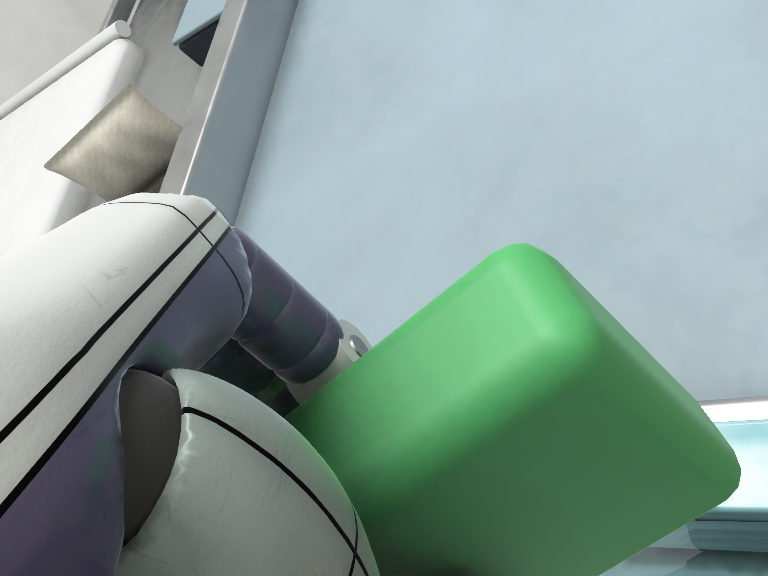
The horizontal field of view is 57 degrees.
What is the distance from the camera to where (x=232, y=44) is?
791 mm

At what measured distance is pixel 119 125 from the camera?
83.5 centimetres

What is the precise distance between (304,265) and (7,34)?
74.87 inches

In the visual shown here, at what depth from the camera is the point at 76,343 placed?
76 millimetres

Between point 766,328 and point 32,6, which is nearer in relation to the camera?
point 766,328

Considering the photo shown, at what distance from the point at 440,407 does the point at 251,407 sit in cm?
3.4

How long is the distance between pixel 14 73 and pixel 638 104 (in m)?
2.077

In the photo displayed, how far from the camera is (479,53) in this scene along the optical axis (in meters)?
0.614

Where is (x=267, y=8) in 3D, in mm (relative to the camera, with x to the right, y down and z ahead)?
(-140, -336, 846)

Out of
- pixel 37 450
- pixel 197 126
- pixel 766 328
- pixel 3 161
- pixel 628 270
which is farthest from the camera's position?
pixel 3 161

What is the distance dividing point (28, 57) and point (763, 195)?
222.1cm

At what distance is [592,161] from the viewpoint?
1.580 feet

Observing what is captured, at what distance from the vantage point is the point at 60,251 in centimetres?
9.2

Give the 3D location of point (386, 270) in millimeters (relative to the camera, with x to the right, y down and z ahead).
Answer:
(2, -14, 563)

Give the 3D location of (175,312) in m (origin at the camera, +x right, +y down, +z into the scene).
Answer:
(-0.029, 0.003, 0.097)

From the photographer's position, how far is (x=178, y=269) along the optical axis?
0.337 ft

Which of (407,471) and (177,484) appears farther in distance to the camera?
(407,471)

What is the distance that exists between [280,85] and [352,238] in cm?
30.3

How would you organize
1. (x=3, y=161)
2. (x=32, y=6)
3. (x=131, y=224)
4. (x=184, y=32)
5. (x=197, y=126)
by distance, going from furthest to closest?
1. (x=32, y=6)
2. (x=3, y=161)
3. (x=184, y=32)
4. (x=197, y=126)
5. (x=131, y=224)

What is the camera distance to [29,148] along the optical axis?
1.203m

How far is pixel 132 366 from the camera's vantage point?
0.294 feet

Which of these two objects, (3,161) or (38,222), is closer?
(38,222)

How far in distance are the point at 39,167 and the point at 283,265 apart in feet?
2.201
